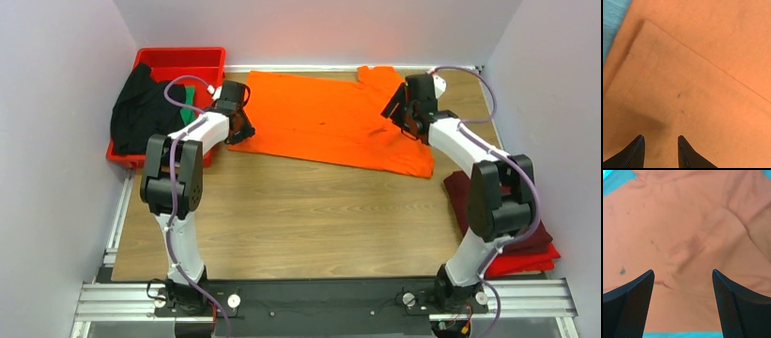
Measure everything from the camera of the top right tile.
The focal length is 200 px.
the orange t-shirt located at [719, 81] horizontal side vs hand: Right
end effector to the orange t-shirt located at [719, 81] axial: 46mm
